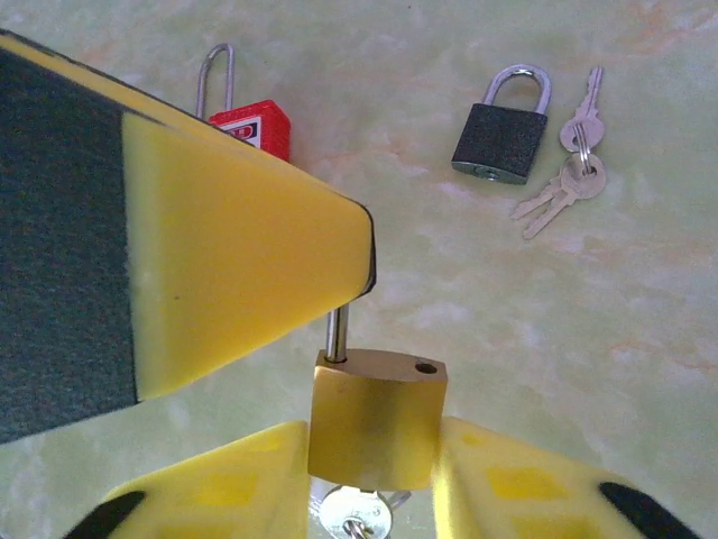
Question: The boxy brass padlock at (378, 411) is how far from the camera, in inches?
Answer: 3.1 in

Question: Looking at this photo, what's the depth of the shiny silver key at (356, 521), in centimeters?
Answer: 8.7 cm

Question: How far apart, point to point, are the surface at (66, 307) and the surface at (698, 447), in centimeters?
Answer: 18.2 cm

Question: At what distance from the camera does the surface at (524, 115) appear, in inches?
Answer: 7.0 in

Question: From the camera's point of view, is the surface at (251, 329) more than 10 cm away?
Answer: No

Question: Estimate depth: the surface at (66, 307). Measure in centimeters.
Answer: 5.0 cm

